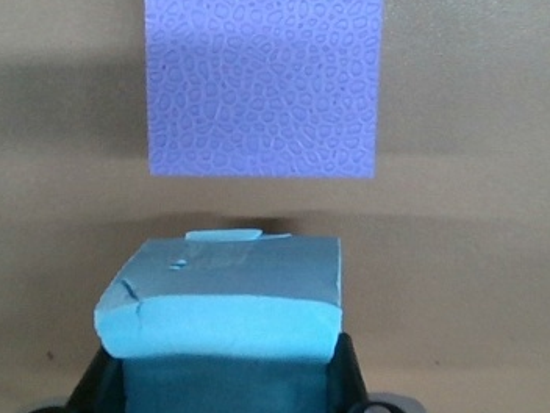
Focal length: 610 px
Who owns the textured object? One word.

Unknown

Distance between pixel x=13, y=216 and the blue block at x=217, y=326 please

0.119 m.

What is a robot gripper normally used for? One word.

Grasping

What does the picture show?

A light blue, worn-looking block sits between black gripper fingers, facing a purple piece with a pebbled texture on a brown surface.

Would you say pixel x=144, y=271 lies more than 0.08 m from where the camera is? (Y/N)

Y.

